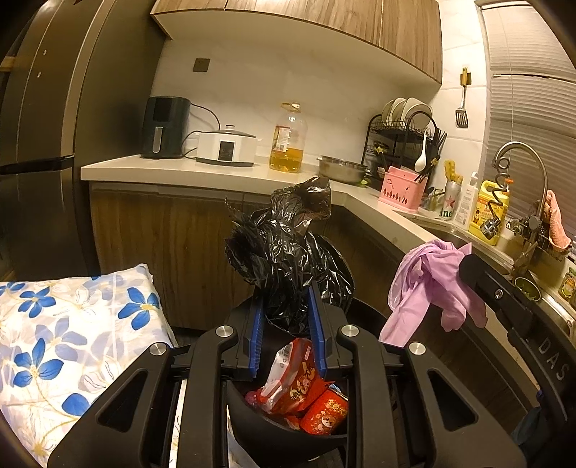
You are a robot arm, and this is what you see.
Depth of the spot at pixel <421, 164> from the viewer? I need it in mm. roughly 813 mm
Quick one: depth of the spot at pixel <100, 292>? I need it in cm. roughly 29.2 cm
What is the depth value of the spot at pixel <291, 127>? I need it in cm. roughly 93.4 cm
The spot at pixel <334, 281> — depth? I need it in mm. roughly 127 mm
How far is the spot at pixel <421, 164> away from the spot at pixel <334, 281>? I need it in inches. roughly 37.4 in
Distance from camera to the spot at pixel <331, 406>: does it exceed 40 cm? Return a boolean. false
